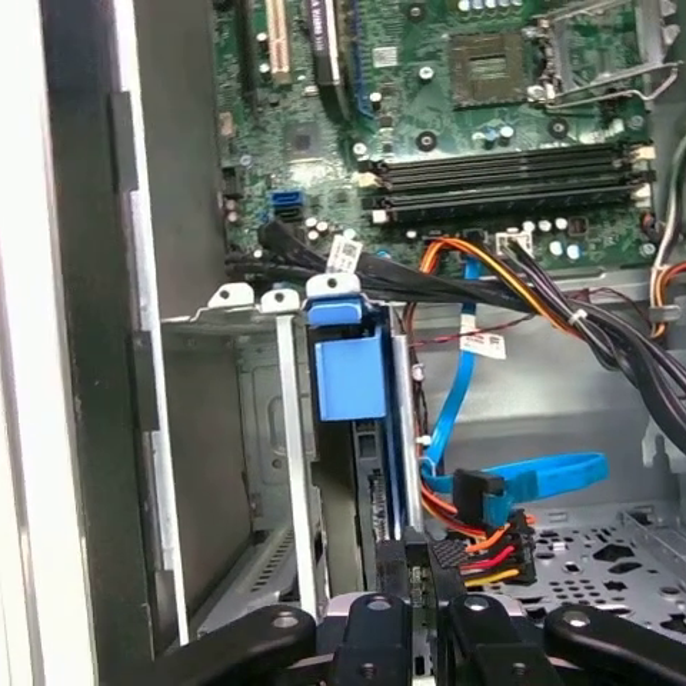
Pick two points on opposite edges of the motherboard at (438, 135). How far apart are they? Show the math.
Physical size: about 24.7 cm
Endpoints: (220, 135), (649, 135)
Size in pixels = 649 - 220 = 429 px
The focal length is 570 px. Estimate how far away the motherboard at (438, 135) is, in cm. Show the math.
Distance = focal length * physical size / size in pixels = 570 * 24.7 / 429 = 32.8 cm
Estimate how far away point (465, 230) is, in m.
0.308
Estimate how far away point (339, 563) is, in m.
0.193
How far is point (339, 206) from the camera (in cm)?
32.9
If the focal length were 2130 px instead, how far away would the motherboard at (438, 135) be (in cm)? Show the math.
Distance = focal length * physical size / size in pixels = 2130 * 24.7 / 429 = 122.6 cm
